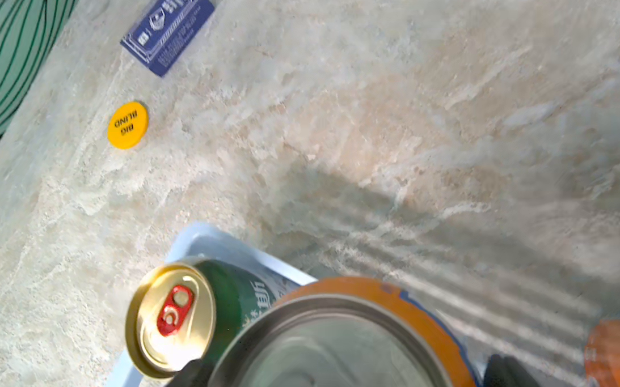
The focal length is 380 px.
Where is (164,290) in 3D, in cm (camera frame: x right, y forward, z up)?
(-7.4, 20.2, -4.7)

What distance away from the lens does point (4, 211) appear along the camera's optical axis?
0.47 meters

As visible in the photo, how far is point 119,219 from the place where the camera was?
39.2 cm

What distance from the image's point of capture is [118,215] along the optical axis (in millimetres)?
394

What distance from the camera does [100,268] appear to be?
14.92 inches

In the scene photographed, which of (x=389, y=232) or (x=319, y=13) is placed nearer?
(x=389, y=232)

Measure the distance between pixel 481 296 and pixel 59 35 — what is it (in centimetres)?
60.8

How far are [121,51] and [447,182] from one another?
0.42 meters

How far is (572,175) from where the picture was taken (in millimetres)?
250

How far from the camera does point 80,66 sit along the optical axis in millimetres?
514

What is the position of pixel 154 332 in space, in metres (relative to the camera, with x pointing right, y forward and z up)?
(-0.078, 0.198, -0.066)

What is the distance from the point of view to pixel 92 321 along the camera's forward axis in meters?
0.36

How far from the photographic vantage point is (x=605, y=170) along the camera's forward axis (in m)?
0.24

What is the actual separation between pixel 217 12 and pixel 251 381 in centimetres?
43.7

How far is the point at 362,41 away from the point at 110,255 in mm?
303

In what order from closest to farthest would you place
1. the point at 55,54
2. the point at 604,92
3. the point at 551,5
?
the point at 604,92, the point at 551,5, the point at 55,54

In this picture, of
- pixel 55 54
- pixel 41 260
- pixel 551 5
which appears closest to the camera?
pixel 551 5

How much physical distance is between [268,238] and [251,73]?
0.16 meters

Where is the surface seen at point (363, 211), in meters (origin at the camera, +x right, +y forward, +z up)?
(0.043, 0.298, -0.013)

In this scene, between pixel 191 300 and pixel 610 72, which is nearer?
pixel 191 300

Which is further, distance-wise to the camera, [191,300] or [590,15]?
[590,15]

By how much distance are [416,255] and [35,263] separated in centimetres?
38.7

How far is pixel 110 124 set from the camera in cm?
44.7
